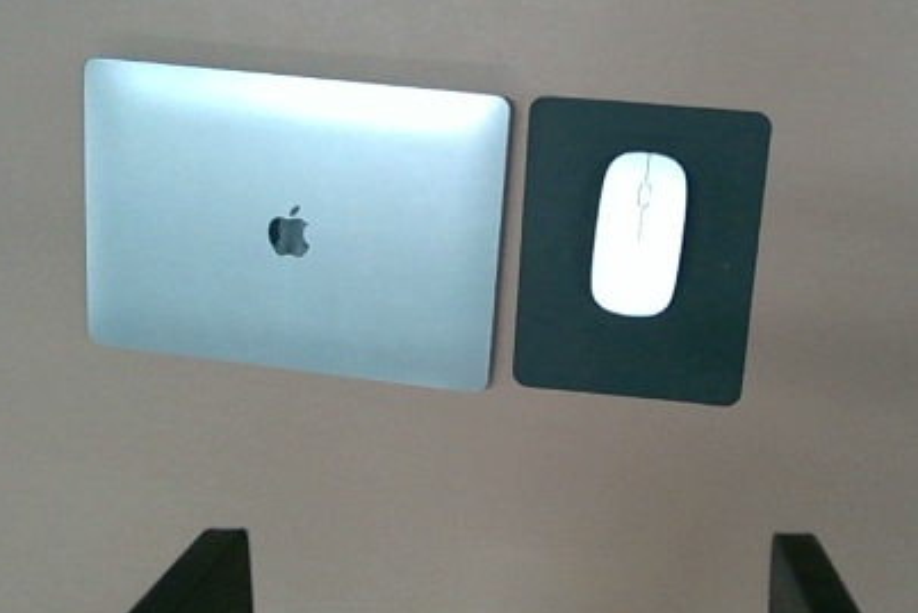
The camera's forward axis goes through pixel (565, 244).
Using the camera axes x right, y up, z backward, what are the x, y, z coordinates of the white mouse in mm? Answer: (51, 29, -600)
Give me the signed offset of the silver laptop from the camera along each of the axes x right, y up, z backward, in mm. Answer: (-181, 14, -624)
